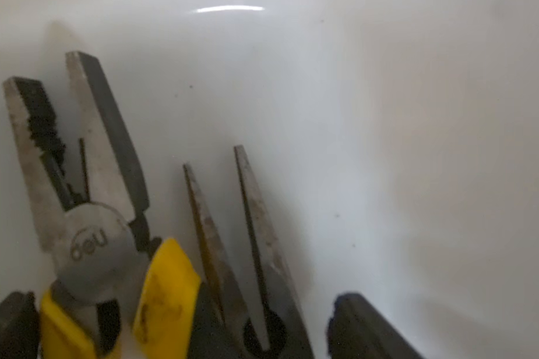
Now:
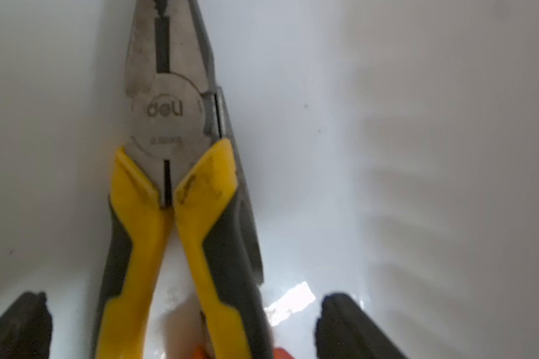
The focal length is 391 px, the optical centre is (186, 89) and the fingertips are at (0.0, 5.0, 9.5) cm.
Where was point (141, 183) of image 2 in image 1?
[72, 338]
